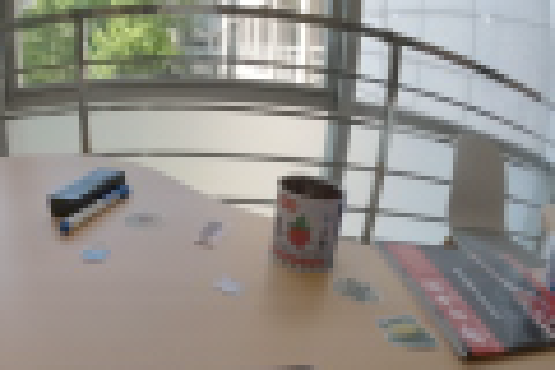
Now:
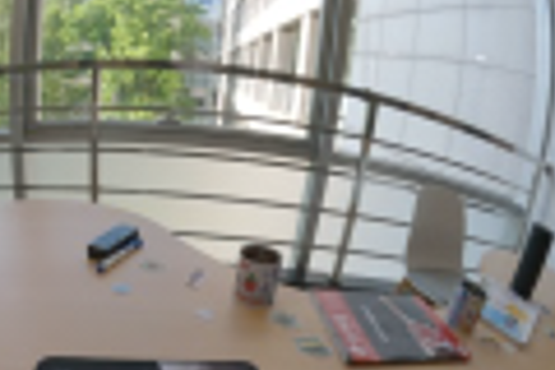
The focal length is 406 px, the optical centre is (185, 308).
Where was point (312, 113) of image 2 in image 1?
[328, 56]
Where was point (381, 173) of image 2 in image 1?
[409, 123]
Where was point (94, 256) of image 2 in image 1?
[59, 212]
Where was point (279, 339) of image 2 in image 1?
[354, 324]
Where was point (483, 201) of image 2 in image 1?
[513, 155]
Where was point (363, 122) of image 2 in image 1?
[386, 67]
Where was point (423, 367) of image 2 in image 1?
[547, 354]
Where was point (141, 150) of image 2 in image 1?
[136, 106]
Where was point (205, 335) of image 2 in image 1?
[234, 322]
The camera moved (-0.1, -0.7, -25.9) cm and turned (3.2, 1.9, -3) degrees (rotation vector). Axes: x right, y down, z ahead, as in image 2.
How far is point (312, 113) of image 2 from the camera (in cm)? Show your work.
In image 1: (328, 56)
Lens distortion: too large to triangulate
Depth by eye ≈ 174.7 cm
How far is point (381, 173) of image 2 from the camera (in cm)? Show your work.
In image 1: (409, 123)
Lens distortion: too large to triangulate
Depth by eye ≈ 185.2 cm
